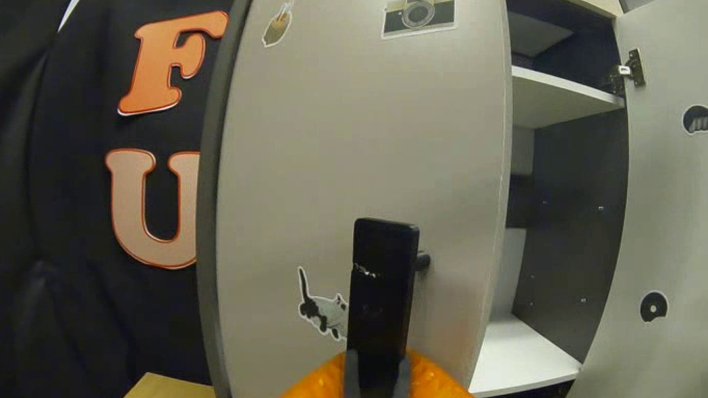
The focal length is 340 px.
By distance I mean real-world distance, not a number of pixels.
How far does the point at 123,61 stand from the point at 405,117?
0.555 meters

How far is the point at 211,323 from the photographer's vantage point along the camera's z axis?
18.8cm

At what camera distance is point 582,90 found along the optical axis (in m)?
0.224

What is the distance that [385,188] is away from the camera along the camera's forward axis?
0.142 m

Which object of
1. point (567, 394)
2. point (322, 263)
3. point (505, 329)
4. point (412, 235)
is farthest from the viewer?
point (505, 329)

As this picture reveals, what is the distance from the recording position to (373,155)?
145 millimetres

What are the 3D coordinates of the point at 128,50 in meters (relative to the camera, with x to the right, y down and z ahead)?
(-0.394, -0.290, 0.421)

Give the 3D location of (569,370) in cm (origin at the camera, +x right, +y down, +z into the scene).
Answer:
(20.7, 19.0, 23.0)

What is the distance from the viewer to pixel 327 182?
0.512 feet

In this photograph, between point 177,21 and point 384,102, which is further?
point 177,21

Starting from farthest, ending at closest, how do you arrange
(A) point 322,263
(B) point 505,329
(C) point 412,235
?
(B) point 505,329, (A) point 322,263, (C) point 412,235

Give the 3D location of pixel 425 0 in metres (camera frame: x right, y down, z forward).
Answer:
(0.033, -0.108, 0.131)

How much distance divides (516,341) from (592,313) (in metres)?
0.106

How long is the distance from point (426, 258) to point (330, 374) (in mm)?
66

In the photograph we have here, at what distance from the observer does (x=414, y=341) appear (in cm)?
13.3

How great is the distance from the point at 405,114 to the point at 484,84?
0.037 metres

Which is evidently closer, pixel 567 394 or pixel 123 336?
pixel 567 394

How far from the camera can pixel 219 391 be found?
0.184 meters

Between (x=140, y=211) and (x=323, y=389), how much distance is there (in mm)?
480

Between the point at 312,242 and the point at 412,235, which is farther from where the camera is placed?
the point at 312,242

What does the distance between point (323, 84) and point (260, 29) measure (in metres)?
0.074

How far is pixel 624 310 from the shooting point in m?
0.196

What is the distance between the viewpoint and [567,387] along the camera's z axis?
239 millimetres
